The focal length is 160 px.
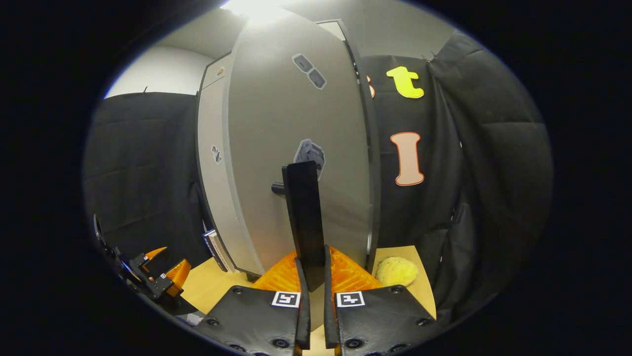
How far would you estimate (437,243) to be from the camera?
64.5 cm

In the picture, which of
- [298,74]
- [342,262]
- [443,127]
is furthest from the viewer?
[443,127]

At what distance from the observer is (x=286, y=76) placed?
144 millimetres

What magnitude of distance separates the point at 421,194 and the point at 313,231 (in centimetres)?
78.7

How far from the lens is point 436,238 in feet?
2.15

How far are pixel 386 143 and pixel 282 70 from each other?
69.2cm

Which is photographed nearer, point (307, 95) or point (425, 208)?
point (307, 95)

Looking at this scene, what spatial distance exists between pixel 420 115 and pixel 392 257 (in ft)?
2.56

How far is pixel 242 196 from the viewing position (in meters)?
0.13

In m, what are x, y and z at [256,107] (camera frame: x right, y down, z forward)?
(-0.058, -0.081, 0.128)

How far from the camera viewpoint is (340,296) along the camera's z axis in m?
0.07

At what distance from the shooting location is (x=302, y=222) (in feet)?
0.40

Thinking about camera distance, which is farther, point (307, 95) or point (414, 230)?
point (414, 230)

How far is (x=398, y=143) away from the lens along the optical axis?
2.277 feet

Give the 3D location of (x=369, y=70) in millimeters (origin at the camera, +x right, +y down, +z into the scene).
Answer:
(304, -734, 667)

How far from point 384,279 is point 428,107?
3.078 feet

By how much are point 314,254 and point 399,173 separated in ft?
2.39

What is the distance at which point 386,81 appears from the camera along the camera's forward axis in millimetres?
648

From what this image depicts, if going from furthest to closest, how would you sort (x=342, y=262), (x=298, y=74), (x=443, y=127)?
(x=443, y=127) → (x=298, y=74) → (x=342, y=262)

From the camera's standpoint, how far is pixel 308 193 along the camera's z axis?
126 mm

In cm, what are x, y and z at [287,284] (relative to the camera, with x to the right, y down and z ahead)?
(-2.0, 7.9, 8.6)

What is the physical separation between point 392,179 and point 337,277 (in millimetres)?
738

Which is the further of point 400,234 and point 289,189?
point 400,234
